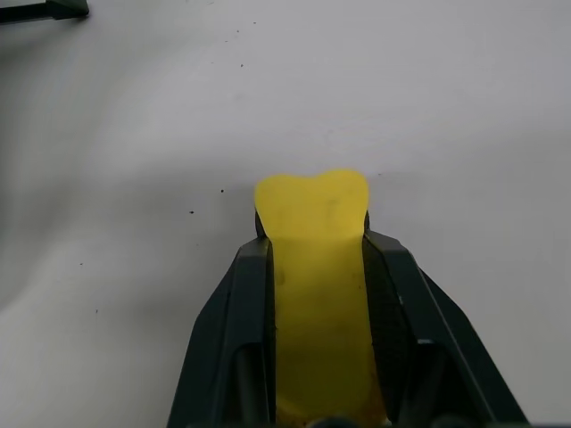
Question: Guess how far the eraser near column 311, row 240 is from the lens.
Answer: That's 9.4 cm.

Question: which one closer to camera, the spot at column 318, row 379 or the spot at column 71, row 222?
Answer: the spot at column 318, row 379

Question: Report the depth value at the spot at column 336, row 366.
Answer: It's about 7.9 cm away.

Question: Tell me which of the spot at column 384, row 399 and the spot at column 83, row 251 is more distant from the lens.
Answer: The spot at column 83, row 251 lies farther out.

